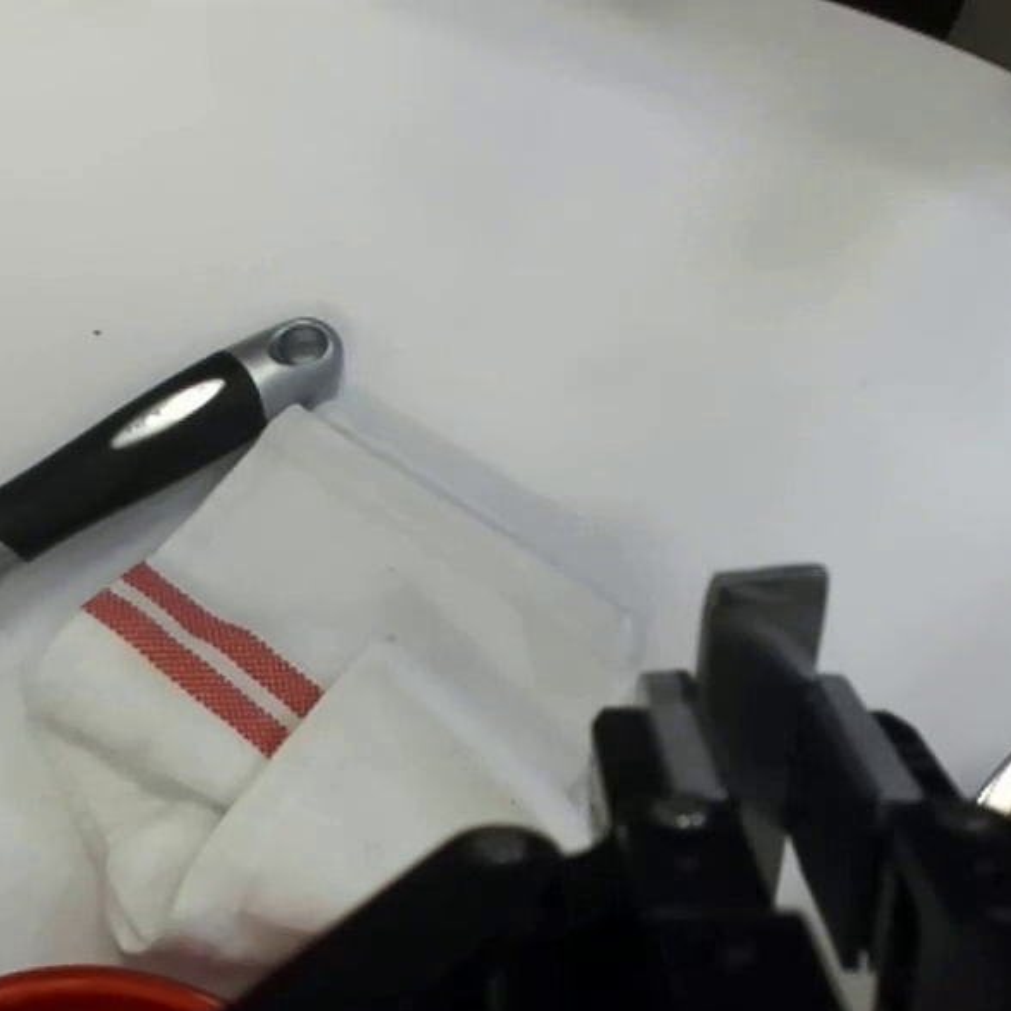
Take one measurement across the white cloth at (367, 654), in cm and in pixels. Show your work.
True size ≈ 15.7 cm
Endpoints: (57, 780), (564, 576)
Apparent size = √((564 − 57)² + (780 − 576)²) = 547 px
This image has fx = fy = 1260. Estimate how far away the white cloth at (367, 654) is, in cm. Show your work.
Distance = focal length × true size ÷ apparent size = 1260 × 15.7 ÷ 547 = 36.2 cm
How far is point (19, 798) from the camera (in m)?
0.374
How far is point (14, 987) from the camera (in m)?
0.302
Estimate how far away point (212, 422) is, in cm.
37.0
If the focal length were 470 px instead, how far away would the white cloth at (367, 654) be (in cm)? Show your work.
Distance = focal length × true size ÷ apparent size = 470 × 15.7 ÷ 547 = 13.5 cm
